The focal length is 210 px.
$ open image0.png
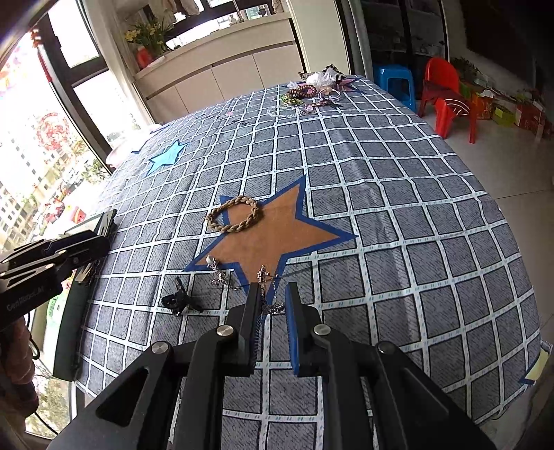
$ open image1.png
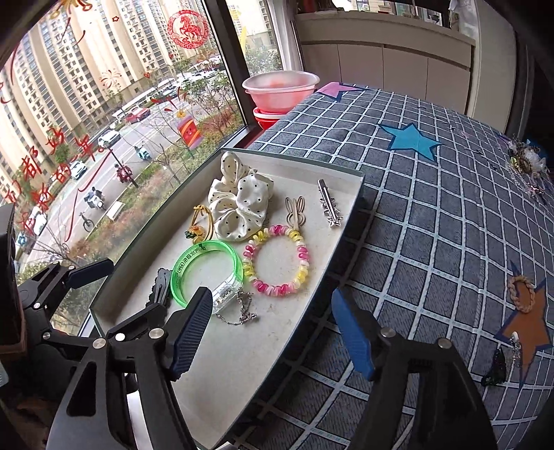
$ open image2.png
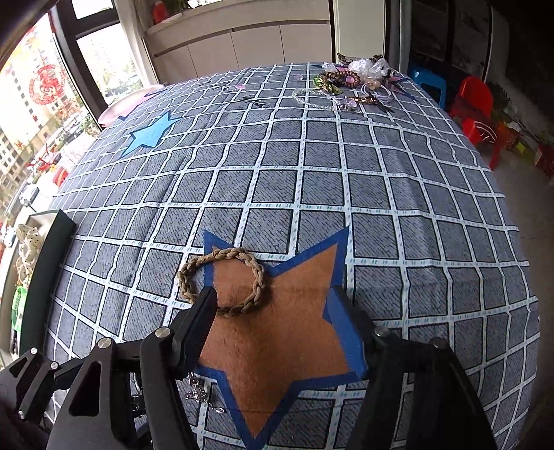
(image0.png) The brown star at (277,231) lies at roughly 20.2 cm from the camera.
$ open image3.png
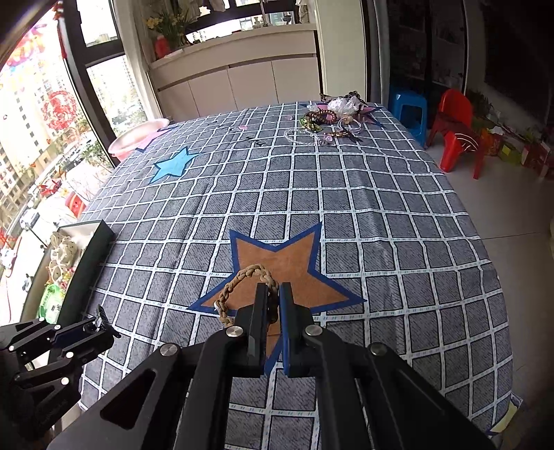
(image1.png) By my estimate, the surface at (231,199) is 23.0 cm from the camera.
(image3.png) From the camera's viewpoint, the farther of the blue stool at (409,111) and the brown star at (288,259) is the blue stool.
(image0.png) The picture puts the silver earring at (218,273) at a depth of 18.6 cm.
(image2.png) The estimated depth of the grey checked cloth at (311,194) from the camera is 16.5 cm.
